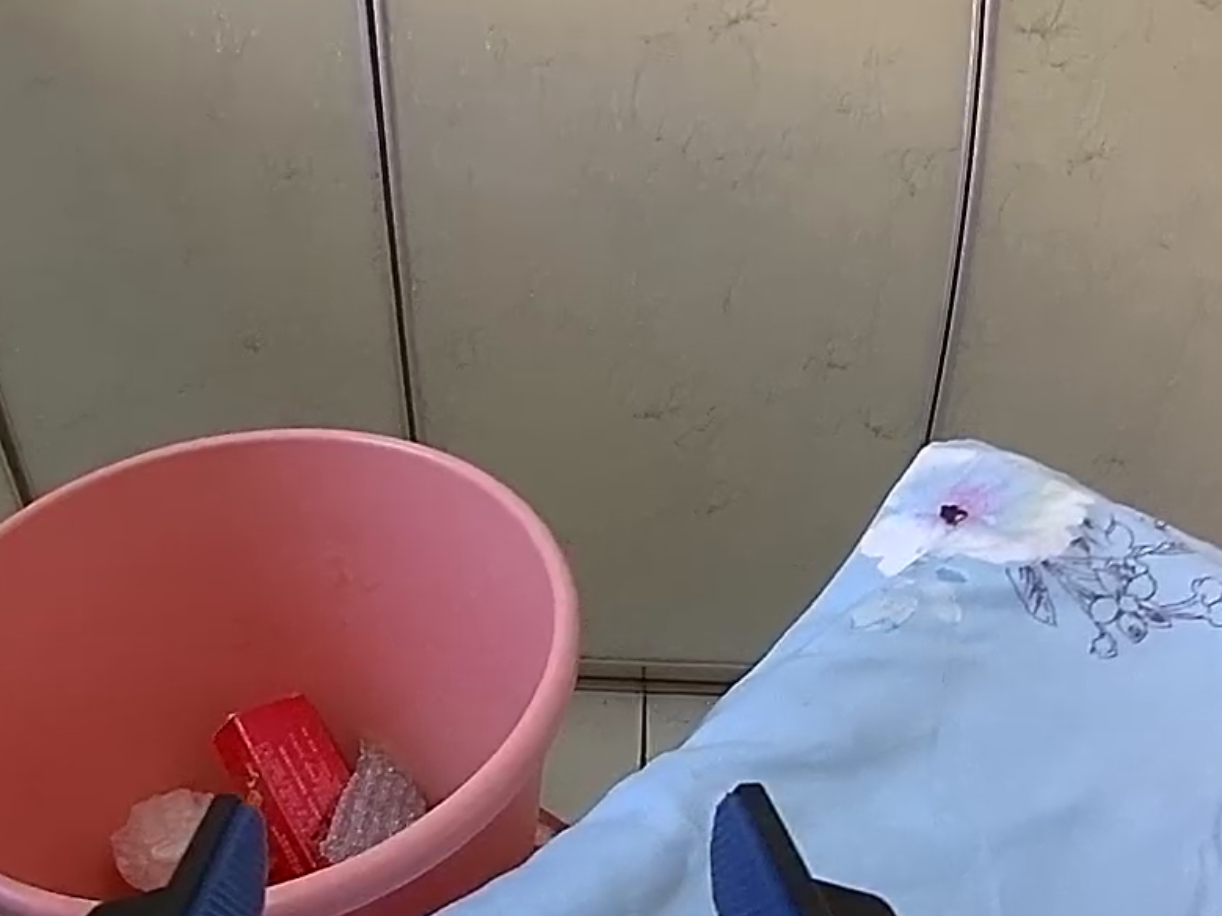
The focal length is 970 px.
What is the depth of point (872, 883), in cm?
20.9
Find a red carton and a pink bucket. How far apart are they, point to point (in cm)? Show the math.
Red carton: at (278, 753), depth ≈ 40.4 cm
Pink bucket: at (173, 590), depth ≈ 38.5 cm
Difference in the image plane ≈ 8.1 cm
Depth difference = 40.4 - 38.5 = 1.9 cm
Total distance = √(difference in the image plane² + depth difference²) = √(8.1² + 1.9²) = 8.3 cm
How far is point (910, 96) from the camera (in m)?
0.528
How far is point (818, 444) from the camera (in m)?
0.696
